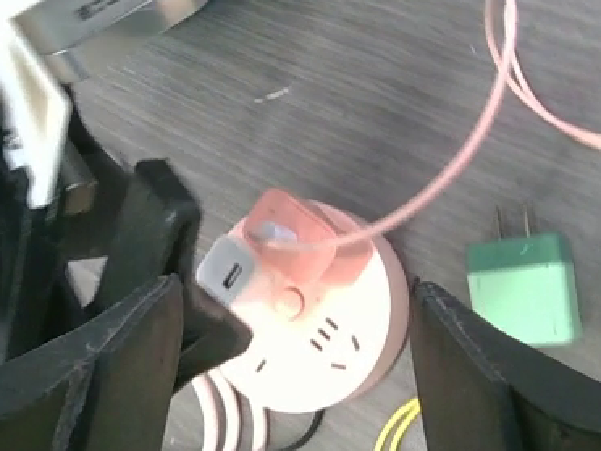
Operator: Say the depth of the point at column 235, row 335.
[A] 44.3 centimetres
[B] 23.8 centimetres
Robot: B
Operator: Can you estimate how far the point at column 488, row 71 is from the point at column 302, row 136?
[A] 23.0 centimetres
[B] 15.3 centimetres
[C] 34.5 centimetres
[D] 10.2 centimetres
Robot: D
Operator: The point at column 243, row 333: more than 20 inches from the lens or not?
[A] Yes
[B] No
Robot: B
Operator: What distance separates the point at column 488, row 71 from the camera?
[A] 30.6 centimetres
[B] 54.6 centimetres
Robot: A
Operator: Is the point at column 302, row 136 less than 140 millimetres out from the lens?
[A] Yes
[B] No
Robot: B
